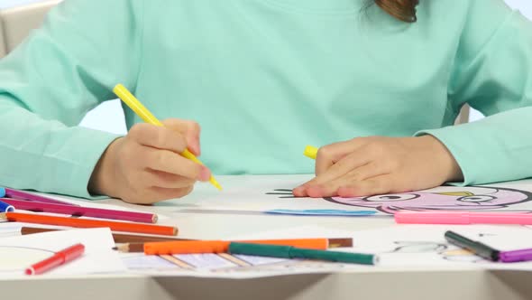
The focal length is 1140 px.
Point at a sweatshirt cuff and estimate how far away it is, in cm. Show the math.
Position in the image: (85, 163)
Edge pixels: (70, 194), (98, 130)
Size in pixels = sqrt((98 - 70)^2 + (194 - 130)^2) = 70 px
Physical size ≈ 6.7 cm
Distance from the camera = focal length * physical size / size in pixels = 1140 * 6.7 / 70 = 109.1 cm
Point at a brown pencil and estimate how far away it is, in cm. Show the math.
Position in the image: (114, 236)
Edge pixels: (21, 229), (188, 239)
Size in pixels = sqrt((188 - 21)^2 + (239 - 229)^2) = 167 px
Physical size ≈ 12.4 cm
Distance from the camera = focal length * physical size / size in pixels = 1140 * 12.4 / 167 = 84.6 cm
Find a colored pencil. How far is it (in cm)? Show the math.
Position in the image: (224, 246)
Edge pixels: (116, 248), (351, 242)
Size in pixels = sqrt((351 - 116)^2 + (248 - 242)^2) = 235 px
Physical size ≈ 16.3 cm
Distance from the camera = focal length * physical size / size in pixels = 1140 * 16.3 / 235 = 79.1 cm
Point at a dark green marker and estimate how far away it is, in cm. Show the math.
Position in the image: (301, 253)
Edge pixels: (229, 248), (377, 258)
Size in pixels = sqrt((377 - 229)^2 + (258 - 248)^2) = 148 px
Physical size ≈ 10.1 cm
Distance from the camera = focal length * physical size / size in pixels = 1140 * 10.1 / 148 = 77.8 cm
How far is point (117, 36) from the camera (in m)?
1.338
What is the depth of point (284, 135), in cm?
134.0
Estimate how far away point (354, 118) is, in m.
1.354
